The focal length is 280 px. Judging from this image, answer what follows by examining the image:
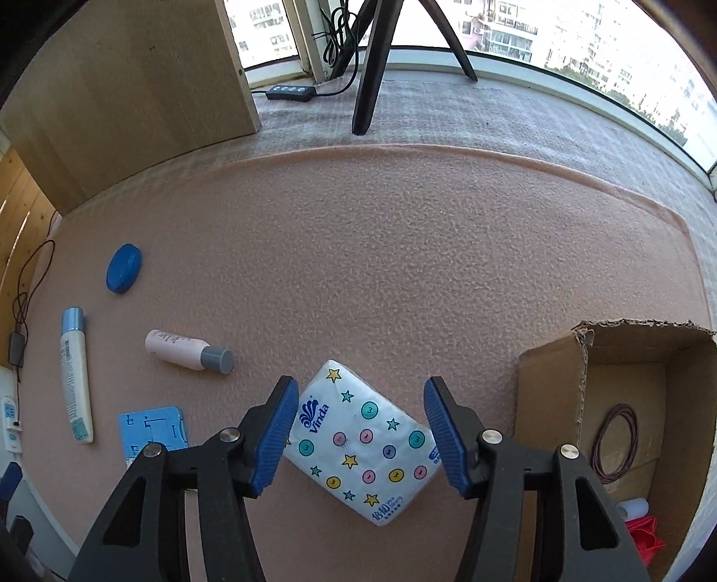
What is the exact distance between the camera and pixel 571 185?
17.5 cm

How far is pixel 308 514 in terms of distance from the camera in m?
0.131

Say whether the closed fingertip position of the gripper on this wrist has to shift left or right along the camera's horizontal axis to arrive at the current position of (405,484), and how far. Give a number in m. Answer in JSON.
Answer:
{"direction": "right", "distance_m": 0.019}

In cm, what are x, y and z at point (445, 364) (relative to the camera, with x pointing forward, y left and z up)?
(14.9, -4.8, -3.0)

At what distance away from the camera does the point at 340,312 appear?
6.47 inches

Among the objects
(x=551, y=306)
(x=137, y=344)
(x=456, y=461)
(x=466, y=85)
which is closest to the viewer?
(x=456, y=461)

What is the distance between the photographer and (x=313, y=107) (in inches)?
9.34

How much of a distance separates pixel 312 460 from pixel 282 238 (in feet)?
0.469

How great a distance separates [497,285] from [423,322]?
5.4 centimetres

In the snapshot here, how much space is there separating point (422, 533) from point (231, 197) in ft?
0.934

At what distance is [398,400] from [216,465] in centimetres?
10.5

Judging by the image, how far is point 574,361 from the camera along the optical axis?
0.265 feet

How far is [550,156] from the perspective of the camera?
18.8 centimetres

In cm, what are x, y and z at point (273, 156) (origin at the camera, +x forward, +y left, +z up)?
(20.9, 7.7, 13.7)

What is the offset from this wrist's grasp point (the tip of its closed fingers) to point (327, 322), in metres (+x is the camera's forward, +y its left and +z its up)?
(0.035, 0.020, 0.030)

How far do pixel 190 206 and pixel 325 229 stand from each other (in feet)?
0.479

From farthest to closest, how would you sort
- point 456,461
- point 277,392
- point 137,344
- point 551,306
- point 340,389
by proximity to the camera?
point 137,344 > point 551,306 > point 340,389 > point 277,392 > point 456,461

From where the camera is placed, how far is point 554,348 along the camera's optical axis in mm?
98

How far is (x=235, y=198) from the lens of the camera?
0.205 metres

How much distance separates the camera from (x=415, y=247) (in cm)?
17.1

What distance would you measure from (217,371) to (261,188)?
149 millimetres

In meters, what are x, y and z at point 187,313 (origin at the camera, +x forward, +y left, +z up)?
(0.178, 0.129, -0.002)

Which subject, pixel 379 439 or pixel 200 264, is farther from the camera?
pixel 200 264

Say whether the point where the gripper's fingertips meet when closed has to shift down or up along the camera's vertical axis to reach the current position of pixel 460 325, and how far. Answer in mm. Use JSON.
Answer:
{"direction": "up", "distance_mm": 28}

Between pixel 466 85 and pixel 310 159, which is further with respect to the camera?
pixel 466 85

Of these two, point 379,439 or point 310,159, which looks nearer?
point 379,439

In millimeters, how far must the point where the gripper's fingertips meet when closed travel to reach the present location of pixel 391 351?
33
